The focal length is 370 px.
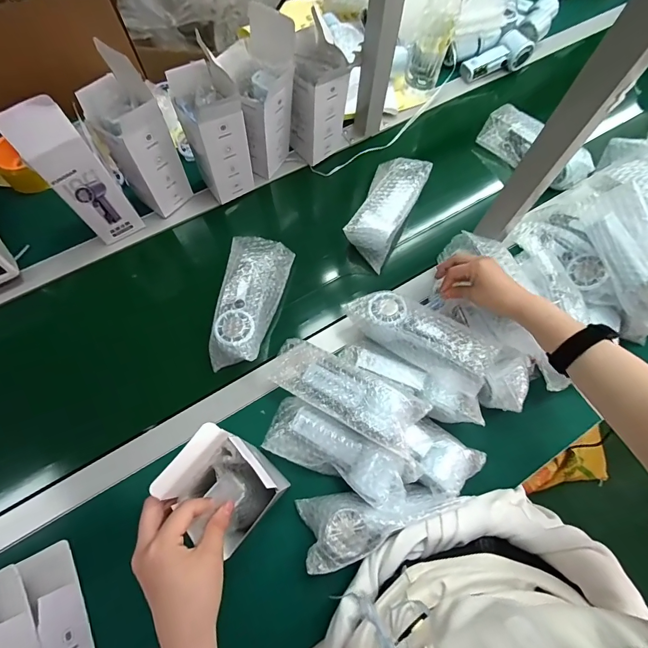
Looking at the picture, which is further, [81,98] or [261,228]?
[261,228]

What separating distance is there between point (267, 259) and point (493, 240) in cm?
34.5

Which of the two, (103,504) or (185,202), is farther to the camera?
(185,202)

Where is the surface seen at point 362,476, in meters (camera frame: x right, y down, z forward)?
(0.048, 0.190, 0.463)

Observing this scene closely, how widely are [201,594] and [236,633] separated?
211mm

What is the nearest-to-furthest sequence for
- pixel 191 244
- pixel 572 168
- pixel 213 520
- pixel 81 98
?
1. pixel 213 520
2. pixel 81 98
3. pixel 572 168
4. pixel 191 244

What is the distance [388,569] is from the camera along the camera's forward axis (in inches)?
17.35

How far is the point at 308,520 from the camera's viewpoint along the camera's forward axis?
1.557 ft

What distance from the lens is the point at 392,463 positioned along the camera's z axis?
0.455m

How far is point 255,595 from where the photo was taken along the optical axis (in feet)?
1.498

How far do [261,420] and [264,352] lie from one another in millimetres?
129

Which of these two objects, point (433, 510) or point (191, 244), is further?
point (191, 244)

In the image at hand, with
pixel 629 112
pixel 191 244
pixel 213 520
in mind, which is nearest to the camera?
pixel 213 520

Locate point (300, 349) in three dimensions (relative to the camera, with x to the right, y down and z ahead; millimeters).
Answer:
(-33, 35, 520)

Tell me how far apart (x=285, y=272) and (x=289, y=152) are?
0.892ft

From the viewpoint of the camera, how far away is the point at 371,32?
22.74 inches

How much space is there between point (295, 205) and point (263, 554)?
0.633m

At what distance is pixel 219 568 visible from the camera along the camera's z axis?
0.302 m

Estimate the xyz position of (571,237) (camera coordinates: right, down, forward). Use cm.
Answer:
(38.5, -13.4, 57.9)

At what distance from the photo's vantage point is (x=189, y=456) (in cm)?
29.9

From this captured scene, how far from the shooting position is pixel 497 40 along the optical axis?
2.619ft

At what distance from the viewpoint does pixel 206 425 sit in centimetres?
30.9

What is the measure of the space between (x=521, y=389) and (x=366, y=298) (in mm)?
242
